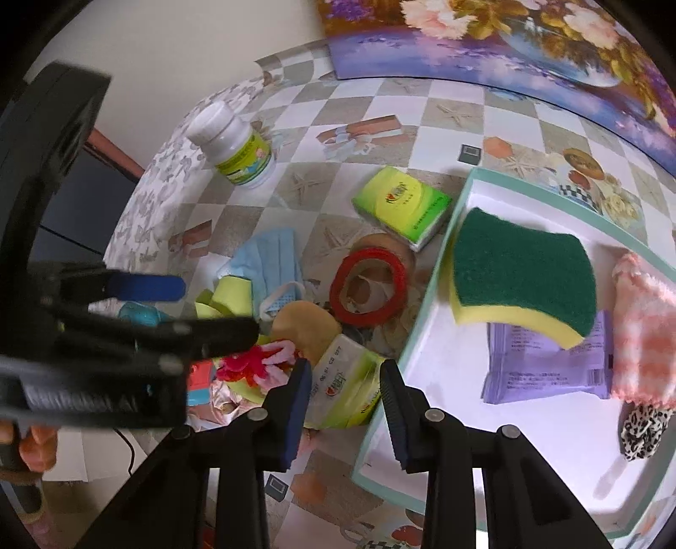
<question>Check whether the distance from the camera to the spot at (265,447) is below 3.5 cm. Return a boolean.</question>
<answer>false</answer>
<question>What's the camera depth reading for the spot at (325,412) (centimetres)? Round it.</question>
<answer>11 cm</answer>
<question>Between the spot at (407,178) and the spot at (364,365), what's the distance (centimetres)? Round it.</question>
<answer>14 cm</answer>
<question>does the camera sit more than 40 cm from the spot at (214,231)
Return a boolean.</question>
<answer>false</answer>
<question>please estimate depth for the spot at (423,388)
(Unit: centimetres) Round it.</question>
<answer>16 cm</answer>
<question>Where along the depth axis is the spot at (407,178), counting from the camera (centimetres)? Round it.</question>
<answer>18 cm</answer>
